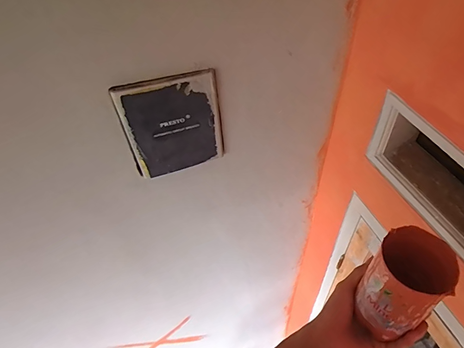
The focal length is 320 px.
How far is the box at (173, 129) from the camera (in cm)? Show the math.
Edge pixels: (121, 127), (219, 109)
True size ≈ 16.3 cm
Size in pixels = sqrt((219 - 121)^2 + (127 - 109)^2) = 100 px
Depth = focal length * true size / size in pixels = 320 * 16.3 / 100 = 52.2 cm
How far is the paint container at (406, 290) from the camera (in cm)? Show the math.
Edge pixels: (359, 320), (447, 243)
True size ≈ 14.0 cm
Size in pixels = sqrt((447 - 359)^2 + (320 - 243)^2) = 117 px
Depth = focal length * true size / size in pixels = 320 * 14.0 / 117 = 38.3 cm
